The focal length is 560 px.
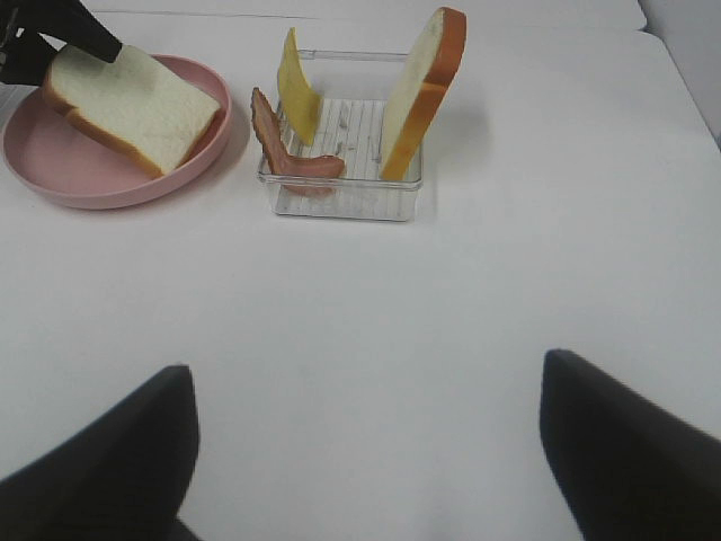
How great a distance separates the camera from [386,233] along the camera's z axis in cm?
47.0

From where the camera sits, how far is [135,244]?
466mm

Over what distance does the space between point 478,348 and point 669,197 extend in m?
0.239

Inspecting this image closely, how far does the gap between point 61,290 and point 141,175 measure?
4.96 inches

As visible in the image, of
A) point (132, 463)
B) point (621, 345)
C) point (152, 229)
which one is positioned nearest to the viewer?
point (132, 463)

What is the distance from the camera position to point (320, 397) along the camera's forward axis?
1.234 feet

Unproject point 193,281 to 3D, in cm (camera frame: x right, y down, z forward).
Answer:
(-13.0, 2.5, 44.0)

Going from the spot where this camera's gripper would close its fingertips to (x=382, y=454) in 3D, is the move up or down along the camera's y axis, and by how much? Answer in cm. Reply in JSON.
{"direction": "down", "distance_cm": 9.6}

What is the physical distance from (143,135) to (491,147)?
12.62 inches

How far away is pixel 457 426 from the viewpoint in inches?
14.26

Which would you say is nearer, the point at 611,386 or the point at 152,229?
the point at 611,386

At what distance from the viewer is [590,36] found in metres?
0.663

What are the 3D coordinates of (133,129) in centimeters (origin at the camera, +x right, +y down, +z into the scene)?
(-19.8, -10.5, 49.6)

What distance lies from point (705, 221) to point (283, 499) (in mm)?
401

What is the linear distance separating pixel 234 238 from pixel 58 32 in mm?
208

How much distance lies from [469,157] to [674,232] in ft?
0.602

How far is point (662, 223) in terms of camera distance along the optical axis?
474 mm

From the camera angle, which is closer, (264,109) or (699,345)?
(699,345)

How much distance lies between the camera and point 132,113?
49.4cm

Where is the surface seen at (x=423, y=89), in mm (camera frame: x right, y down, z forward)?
(48, -122, 432)

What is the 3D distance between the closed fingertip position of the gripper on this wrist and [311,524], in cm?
24.3

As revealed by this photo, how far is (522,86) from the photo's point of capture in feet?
1.978

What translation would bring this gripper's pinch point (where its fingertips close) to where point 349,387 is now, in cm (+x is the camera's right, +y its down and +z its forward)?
(-0.7, 6.2, 26.0)

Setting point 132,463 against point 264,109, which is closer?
point 132,463

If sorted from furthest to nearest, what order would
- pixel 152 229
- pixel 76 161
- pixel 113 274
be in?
pixel 76 161 > pixel 152 229 > pixel 113 274

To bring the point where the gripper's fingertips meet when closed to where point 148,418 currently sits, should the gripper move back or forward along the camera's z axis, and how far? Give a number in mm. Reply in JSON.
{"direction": "back", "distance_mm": 26}

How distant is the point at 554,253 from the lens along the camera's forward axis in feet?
1.493
